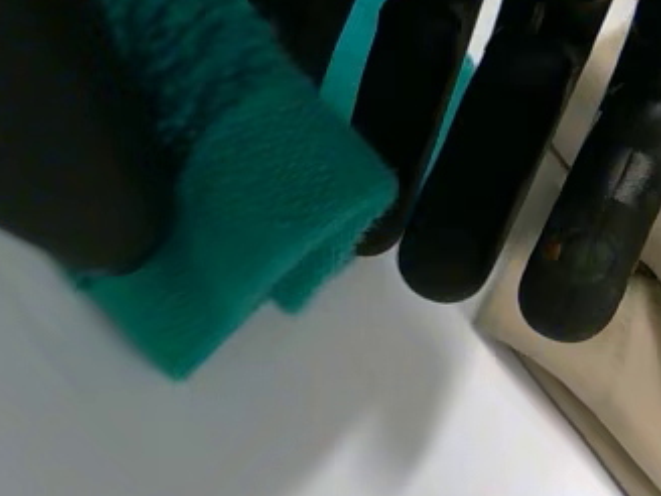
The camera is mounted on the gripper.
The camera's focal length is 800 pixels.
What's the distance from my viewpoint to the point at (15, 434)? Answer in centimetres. 11.0 centimetres
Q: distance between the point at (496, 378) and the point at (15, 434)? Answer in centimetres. 11.0 centimetres
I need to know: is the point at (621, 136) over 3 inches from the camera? Yes
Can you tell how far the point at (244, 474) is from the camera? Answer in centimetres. 12.9 centimetres
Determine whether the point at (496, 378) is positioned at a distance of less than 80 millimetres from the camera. No
